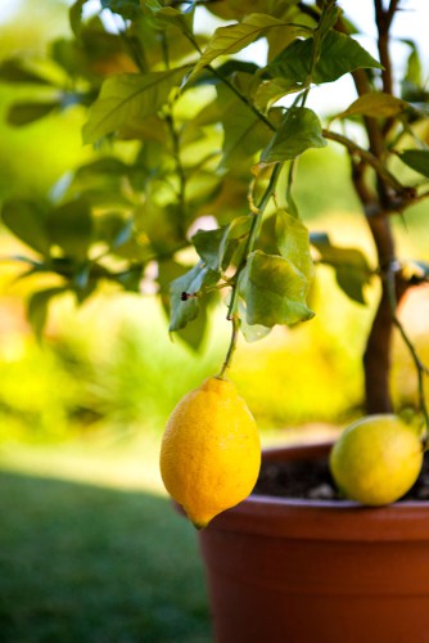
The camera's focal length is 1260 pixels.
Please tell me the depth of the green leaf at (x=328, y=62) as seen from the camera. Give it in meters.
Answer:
Approx. 0.765 m.
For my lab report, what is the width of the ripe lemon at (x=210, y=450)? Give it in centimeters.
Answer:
Approx. 5.9 cm.
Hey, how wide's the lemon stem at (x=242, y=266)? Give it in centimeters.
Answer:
Approx. 0.3 cm.
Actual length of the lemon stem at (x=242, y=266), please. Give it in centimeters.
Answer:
Approx. 12.6 cm.
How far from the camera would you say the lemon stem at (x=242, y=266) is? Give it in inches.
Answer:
Approx. 29.2 in.
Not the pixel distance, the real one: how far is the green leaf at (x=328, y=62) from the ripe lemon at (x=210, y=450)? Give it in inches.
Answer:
Approx. 9.6 in.
